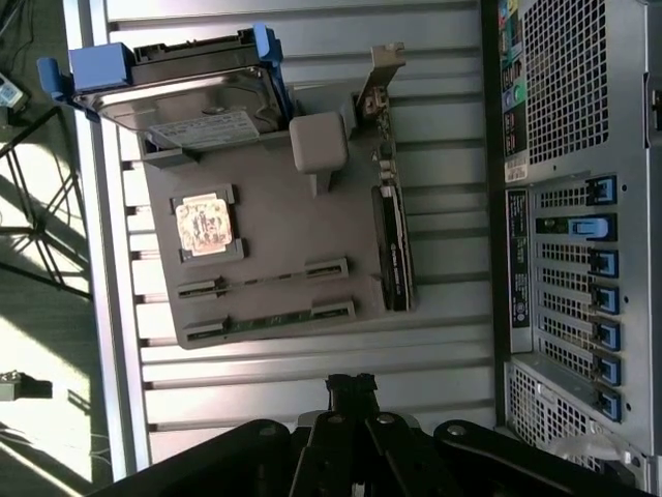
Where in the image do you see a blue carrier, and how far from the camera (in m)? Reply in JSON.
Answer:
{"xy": [181, 87], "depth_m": 0.208}

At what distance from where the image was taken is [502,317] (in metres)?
0.358

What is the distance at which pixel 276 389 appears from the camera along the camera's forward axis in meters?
0.373

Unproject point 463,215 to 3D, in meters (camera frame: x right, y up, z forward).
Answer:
(0.120, 0.034, 0.365)

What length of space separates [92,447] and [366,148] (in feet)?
4.495

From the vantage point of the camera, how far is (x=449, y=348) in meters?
0.372

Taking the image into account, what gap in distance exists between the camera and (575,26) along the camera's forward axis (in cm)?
24.3

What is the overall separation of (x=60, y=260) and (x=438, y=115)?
4.093 ft

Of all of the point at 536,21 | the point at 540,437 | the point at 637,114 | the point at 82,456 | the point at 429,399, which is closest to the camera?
the point at 637,114

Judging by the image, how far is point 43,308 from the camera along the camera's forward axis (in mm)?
1218

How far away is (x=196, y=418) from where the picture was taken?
37.4cm

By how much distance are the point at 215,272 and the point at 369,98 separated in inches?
7.60

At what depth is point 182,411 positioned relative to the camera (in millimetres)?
374

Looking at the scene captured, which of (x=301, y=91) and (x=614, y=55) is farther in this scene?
(x=301, y=91)

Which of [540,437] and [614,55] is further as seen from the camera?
[540,437]

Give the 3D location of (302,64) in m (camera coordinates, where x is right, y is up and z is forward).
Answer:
(-0.024, 0.166, 0.356)

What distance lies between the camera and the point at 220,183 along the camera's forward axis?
0.354 metres

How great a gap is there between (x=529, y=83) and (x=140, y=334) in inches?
15.17
